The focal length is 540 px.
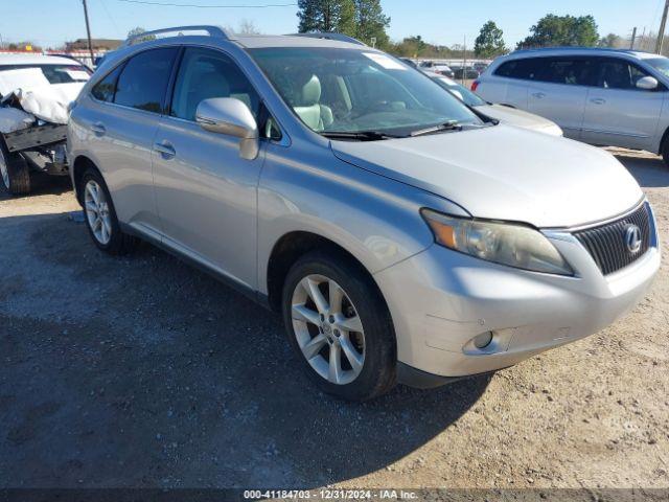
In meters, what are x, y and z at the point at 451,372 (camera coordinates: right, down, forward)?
(0.49, 0.51, 2.29)

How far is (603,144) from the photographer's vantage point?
8875 mm

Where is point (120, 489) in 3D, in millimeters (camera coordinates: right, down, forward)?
(-892, 997, 2273)

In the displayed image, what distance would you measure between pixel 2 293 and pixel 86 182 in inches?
46.7

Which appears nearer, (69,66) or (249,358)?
(249,358)

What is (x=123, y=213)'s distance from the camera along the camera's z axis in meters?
4.22

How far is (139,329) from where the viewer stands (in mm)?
3529

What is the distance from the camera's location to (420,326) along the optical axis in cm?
221

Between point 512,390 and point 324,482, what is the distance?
3.85 feet

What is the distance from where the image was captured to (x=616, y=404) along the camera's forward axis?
9.10 feet

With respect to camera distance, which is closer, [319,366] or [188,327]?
[319,366]

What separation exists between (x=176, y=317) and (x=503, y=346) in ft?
7.50

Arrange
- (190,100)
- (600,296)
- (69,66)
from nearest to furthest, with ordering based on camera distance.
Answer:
(600,296) → (190,100) → (69,66)

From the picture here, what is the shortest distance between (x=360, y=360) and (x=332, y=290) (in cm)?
36

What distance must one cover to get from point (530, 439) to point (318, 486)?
3.35 ft

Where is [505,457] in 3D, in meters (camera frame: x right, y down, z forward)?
(0.76, 0.92, 2.44)

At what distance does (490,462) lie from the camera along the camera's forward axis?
2.41 metres

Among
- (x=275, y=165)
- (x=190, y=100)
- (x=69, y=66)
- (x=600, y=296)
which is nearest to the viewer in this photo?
(x=600, y=296)

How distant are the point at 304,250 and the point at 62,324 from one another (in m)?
1.90

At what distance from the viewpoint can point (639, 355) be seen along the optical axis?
10.5 feet

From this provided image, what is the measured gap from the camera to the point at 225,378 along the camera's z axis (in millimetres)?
3014

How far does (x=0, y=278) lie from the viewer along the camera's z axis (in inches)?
172

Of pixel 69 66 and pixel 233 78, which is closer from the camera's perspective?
pixel 233 78
